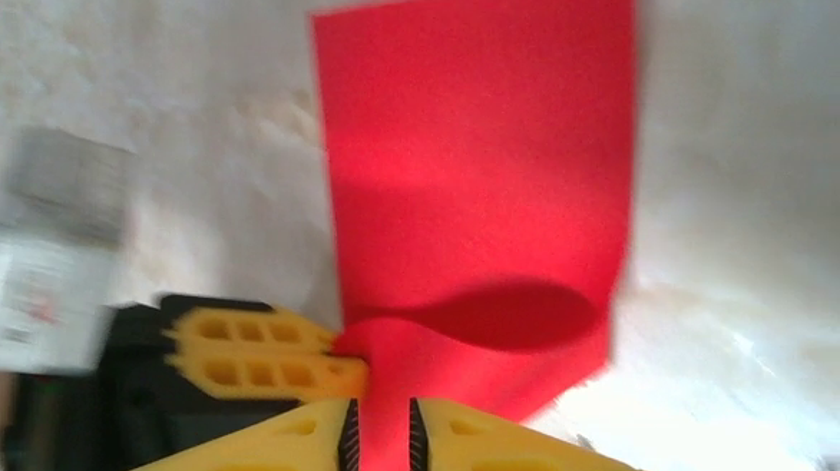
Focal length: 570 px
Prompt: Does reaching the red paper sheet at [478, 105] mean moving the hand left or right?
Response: right

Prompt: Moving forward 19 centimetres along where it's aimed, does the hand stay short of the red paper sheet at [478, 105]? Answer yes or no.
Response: no

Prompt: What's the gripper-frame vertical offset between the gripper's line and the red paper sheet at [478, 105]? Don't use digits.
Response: three centimetres up

